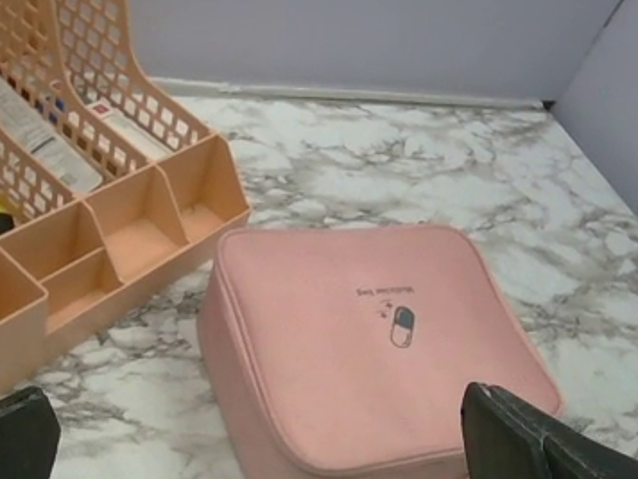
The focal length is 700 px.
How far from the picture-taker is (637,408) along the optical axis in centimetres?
72.0

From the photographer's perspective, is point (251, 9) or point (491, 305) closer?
point (491, 305)

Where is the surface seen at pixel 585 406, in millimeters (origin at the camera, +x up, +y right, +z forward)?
(-167, 266, 698)

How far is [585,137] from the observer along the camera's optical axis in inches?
43.98

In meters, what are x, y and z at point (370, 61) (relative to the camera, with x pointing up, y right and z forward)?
(0.234, 0.067, 0.970)

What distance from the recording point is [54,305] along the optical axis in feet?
1.79

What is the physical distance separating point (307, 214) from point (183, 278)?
0.18 meters

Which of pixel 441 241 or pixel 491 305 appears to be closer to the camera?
pixel 491 305

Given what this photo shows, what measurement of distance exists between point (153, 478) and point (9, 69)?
0.42 meters

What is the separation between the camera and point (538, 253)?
0.85 m

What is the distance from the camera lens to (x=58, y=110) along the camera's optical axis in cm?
66.2

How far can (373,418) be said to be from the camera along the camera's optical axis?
1.570ft

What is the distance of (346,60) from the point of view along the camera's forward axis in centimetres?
95.3

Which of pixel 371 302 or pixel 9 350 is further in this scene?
pixel 371 302

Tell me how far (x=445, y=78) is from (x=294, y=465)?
0.73 meters

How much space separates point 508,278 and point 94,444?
0.49 m

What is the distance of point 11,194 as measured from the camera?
0.61 metres

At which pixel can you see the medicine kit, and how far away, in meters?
(375, 357), 0.515 meters
